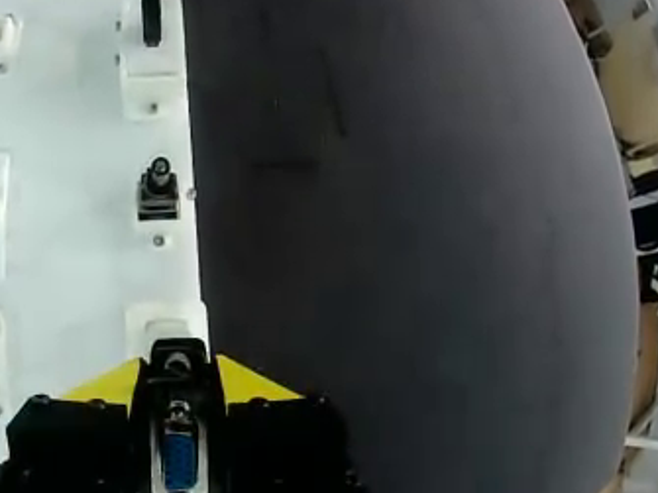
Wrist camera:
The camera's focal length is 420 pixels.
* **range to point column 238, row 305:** 19 cm
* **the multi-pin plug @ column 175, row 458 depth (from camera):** 9 cm
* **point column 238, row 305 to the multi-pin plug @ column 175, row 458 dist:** 10 cm
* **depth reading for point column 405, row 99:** 24 cm
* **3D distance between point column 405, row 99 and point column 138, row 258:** 18 cm
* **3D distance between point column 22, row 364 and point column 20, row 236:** 6 cm
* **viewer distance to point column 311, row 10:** 23 cm
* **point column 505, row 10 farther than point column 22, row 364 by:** 18 cm
